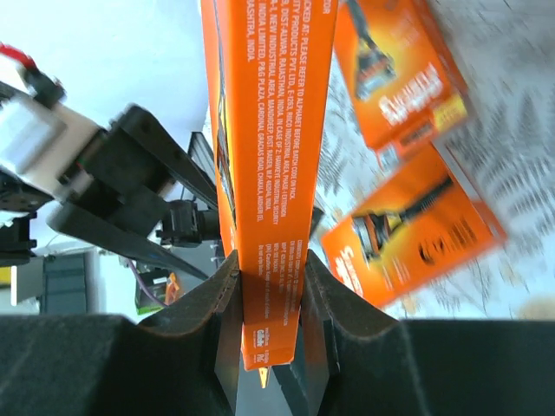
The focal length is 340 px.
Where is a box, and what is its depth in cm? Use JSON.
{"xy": [408, 88], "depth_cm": 31.0}
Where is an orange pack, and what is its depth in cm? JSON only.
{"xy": [427, 221], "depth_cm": 29.6}
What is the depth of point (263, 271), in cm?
11.6
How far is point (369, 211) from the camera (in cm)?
35.2
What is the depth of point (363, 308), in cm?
8.1
